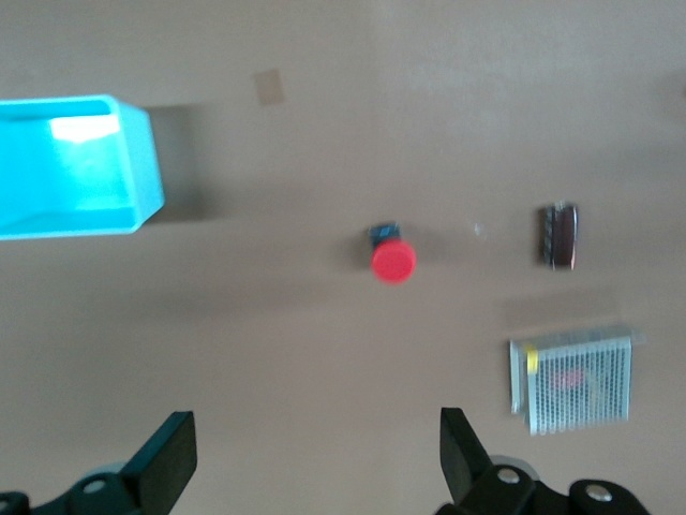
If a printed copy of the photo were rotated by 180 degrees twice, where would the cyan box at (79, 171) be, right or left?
Left.

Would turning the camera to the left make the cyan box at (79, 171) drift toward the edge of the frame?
No.

